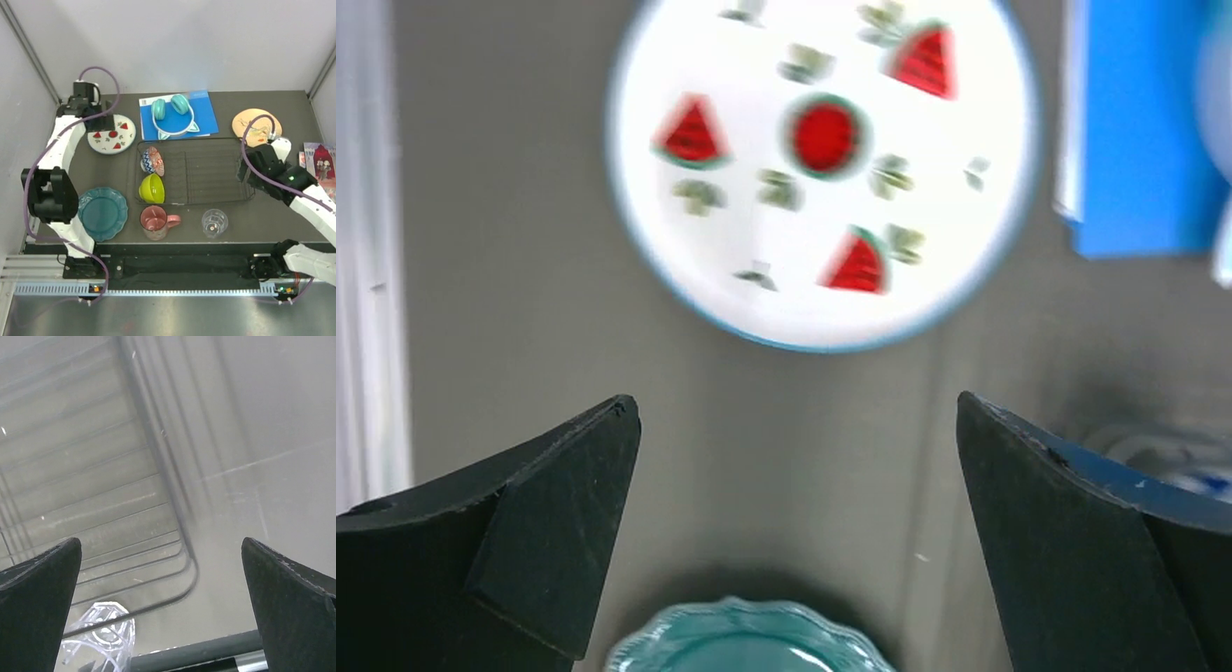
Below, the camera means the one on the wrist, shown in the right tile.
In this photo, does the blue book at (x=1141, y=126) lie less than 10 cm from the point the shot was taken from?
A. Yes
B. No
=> B. No
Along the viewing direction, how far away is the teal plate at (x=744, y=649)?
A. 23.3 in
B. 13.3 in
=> B. 13.3 in
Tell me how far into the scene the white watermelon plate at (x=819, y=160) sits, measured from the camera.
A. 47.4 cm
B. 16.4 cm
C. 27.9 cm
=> C. 27.9 cm
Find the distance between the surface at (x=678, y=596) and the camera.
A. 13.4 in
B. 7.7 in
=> A. 13.4 in
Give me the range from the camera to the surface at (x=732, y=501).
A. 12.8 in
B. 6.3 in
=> A. 12.8 in
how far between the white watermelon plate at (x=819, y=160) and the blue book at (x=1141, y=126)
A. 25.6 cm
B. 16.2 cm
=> B. 16.2 cm
